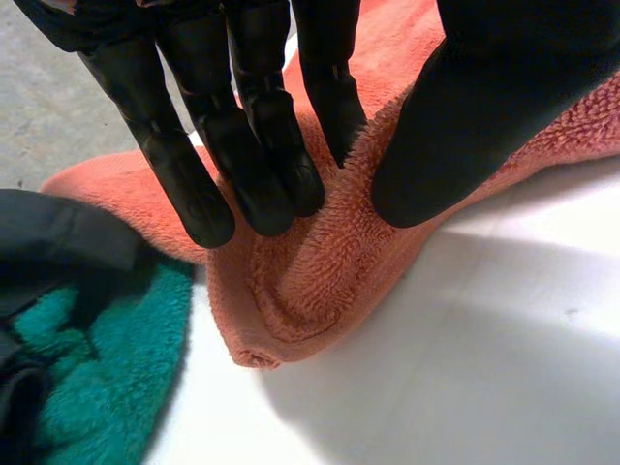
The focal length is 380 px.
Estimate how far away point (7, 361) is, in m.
0.12
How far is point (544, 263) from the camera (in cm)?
10.0
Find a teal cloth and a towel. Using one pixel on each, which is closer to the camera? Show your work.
Teal cloth: pixel (110, 353), depth ≈ 17.4 cm
Towel: pixel (285, 319), depth ≈ 12.3 cm
Compare the depths: 12.3 < 17.4
Closer: towel
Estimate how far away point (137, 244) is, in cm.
19.9
